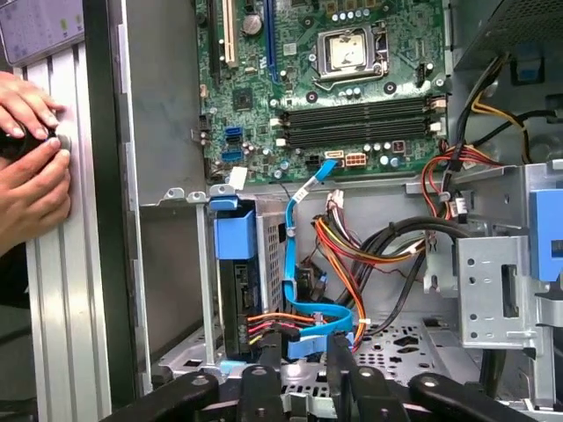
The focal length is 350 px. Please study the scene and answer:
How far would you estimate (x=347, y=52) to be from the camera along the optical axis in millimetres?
337

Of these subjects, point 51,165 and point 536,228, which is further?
point 51,165

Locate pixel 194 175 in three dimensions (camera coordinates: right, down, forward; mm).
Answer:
(-90, -42, 364)

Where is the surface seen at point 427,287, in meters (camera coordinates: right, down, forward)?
(0.124, 0.062, 0.294)

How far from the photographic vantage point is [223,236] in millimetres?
226

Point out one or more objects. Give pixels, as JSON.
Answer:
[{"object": "blue data cable", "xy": [334, 311]}]

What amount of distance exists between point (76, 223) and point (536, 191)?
47.4cm

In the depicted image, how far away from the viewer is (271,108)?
0.36 meters

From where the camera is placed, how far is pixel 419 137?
33.2 centimetres

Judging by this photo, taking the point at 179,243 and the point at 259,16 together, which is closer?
the point at 179,243

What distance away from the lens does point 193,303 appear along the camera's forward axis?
340 mm

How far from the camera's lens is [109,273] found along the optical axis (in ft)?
0.74

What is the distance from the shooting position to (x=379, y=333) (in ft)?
1.09

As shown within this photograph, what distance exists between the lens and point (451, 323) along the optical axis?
1.119 ft

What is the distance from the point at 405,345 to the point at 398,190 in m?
0.15

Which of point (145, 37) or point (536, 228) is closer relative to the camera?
point (536, 228)

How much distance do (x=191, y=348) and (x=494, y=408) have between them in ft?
0.74

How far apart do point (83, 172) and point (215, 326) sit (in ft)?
1.03
